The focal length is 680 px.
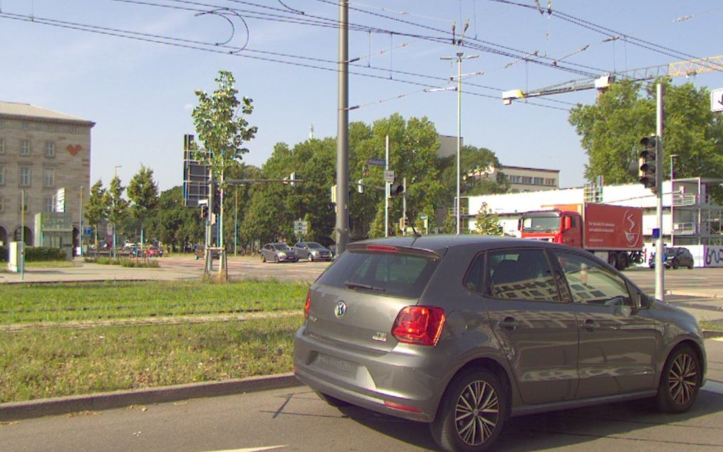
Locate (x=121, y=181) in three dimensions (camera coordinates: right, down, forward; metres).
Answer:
(-17.57, -3.11, 48.09)

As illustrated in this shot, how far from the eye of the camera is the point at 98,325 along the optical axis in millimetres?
8501

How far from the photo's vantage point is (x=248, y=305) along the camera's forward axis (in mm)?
11860

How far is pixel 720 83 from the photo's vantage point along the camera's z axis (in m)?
14.4

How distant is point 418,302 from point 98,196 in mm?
53656

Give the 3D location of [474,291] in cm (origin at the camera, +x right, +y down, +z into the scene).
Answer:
(76, 44, 487)

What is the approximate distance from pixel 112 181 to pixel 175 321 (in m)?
41.2

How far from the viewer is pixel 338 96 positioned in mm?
24050

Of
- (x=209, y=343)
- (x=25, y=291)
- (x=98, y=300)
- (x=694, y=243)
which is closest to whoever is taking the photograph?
(x=209, y=343)

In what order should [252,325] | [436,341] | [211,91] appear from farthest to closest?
1. [211,91]
2. [252,325]
3. [436,341]

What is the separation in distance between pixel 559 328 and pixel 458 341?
96 cm

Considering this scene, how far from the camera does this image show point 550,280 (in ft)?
17.4

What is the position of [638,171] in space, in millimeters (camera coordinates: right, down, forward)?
(5883, -1138, 15661)

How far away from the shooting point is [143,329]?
8160 millimetres

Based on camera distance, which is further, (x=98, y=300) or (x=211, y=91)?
(x=211, y=91)

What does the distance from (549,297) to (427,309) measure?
1186 mm

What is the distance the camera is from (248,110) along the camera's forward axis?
2047 centimetres

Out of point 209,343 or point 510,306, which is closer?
point 510,306

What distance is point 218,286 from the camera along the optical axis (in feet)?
52.5

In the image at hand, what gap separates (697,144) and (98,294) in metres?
84.7

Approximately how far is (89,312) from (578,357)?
7.35 m

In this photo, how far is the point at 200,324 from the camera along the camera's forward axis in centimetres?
899

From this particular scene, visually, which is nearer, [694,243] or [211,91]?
[211,91]
